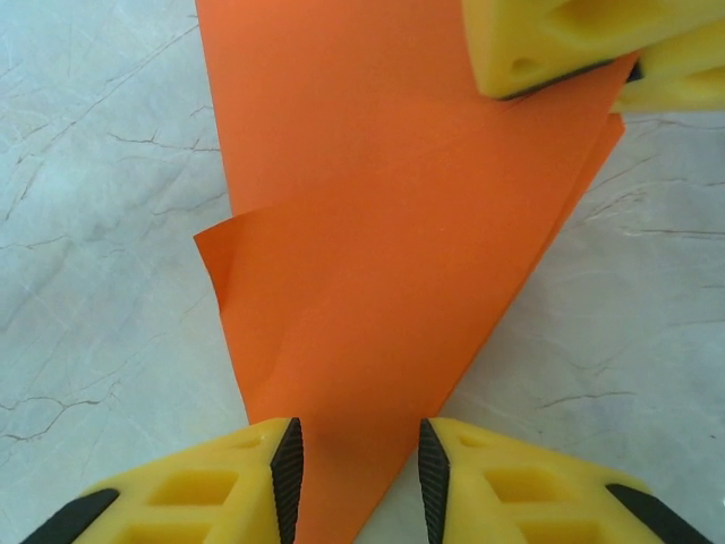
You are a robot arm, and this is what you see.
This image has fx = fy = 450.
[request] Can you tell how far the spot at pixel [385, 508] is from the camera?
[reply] about 10.1 cm
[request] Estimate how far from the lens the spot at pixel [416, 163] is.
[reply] about 10.1 cm
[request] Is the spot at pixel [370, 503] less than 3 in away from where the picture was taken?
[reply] no
